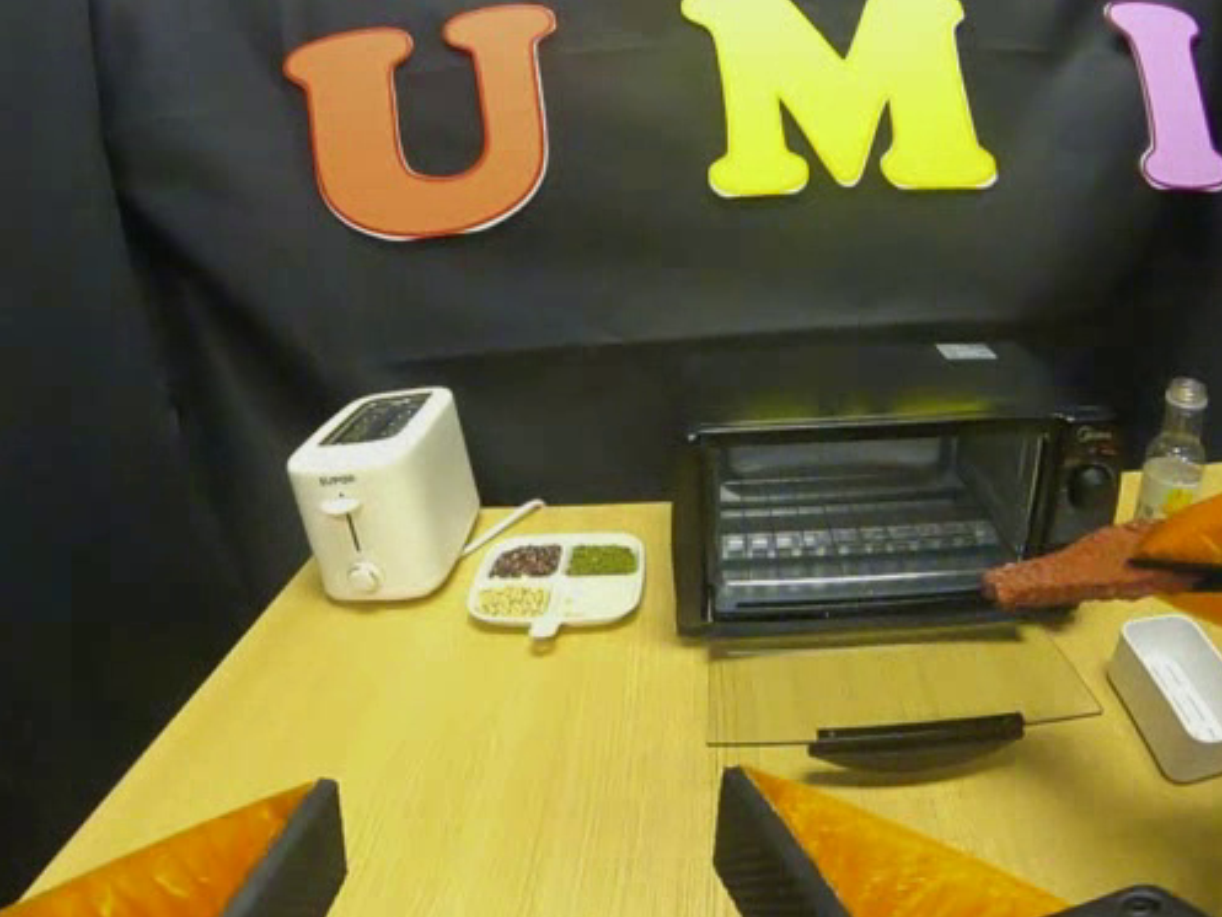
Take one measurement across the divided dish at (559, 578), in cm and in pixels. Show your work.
Physical size ≈ 14.8 cm
Opposite edges: (471, 593), (643, 580)
Size in the image = √((643 − 471)² + (593 − 580)²) = 172 px
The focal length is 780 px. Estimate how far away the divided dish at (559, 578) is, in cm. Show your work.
Depth = focal length × physical size / size in the image = 780 × 14.8 / 172 = 67.1 cm
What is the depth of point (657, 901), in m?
0.35
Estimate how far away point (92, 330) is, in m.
0.75
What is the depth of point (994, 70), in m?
0.67
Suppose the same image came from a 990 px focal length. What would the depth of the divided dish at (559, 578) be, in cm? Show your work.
Depth = focal length × physical size / size in the image = 990 × 14.8 / 172 = 85.2 cm
